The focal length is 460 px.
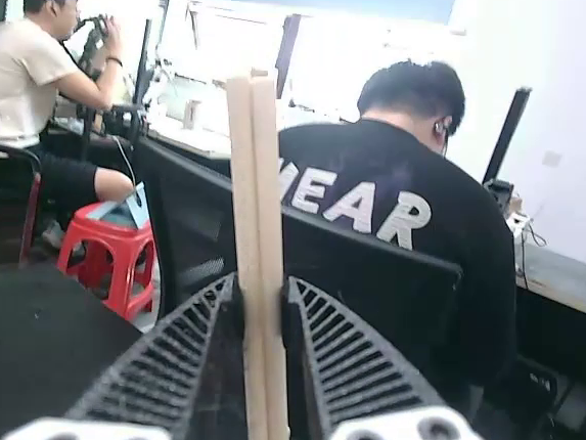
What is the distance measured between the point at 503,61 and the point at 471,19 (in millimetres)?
192

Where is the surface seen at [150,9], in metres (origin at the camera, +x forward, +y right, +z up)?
(2.003, -0.619, 0.915)

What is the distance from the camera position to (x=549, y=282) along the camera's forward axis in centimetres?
111.1

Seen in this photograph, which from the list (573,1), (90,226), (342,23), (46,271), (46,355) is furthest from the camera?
(342,23)

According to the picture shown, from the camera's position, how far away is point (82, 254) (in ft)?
4.576

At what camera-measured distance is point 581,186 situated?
1.555 meters

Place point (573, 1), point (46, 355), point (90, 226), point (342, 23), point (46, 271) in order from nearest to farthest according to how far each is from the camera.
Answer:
point (46, 355)
point (46, 271)
point (90, 226)
point (573, 1)
point (342, 23)

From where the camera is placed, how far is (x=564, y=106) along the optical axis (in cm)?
155.8

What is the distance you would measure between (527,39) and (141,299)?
1.519 metres

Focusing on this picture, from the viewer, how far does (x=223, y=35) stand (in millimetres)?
2085

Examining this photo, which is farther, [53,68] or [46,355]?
[53,68]

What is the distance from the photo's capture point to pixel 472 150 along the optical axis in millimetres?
1696

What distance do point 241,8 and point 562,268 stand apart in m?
1.604

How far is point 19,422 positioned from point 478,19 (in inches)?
69.84

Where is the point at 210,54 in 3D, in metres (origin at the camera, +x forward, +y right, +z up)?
(2.125, -0.382, 0.762)

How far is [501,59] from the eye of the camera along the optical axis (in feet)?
5.344

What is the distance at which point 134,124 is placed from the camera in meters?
1.589

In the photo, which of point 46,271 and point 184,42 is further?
point 184,42

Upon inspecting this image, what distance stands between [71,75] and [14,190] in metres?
0.369

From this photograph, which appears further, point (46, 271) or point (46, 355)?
point (46, 271)

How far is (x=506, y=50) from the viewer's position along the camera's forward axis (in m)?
1.618

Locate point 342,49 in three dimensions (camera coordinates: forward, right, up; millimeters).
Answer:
(1887, 201, 697)

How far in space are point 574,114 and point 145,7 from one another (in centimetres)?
173.7
